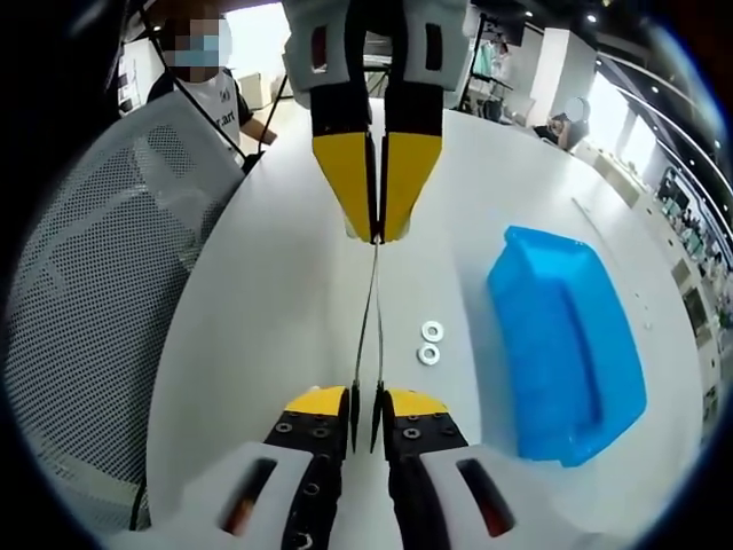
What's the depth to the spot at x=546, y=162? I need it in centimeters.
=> 44.5 cm.
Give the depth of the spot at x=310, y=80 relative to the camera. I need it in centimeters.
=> 6.9 cm.
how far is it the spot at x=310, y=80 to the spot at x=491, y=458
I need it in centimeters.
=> 14.4 cm.
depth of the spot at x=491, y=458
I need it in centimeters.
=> 5.0 cm.
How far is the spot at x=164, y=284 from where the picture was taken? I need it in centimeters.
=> 16.3 cm.
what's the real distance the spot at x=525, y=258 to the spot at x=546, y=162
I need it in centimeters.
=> 55.2 cm.
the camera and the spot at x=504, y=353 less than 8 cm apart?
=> No.
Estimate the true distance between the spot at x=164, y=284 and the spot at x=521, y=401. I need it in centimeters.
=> 30.1 cm.
